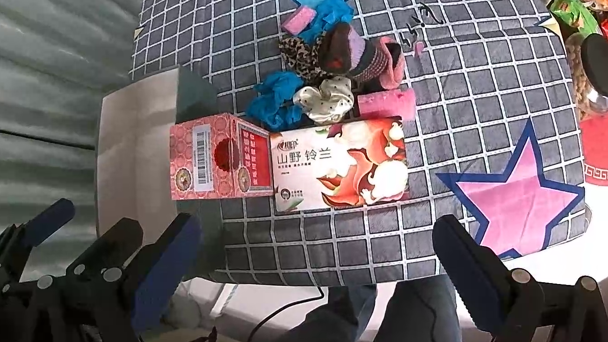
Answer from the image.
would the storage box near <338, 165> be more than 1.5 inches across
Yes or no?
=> Yes.
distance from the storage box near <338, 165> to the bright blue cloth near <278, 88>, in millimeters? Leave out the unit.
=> 120
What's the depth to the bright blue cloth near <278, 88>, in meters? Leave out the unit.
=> 0.335
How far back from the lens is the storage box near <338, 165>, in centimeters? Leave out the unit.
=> 29.5
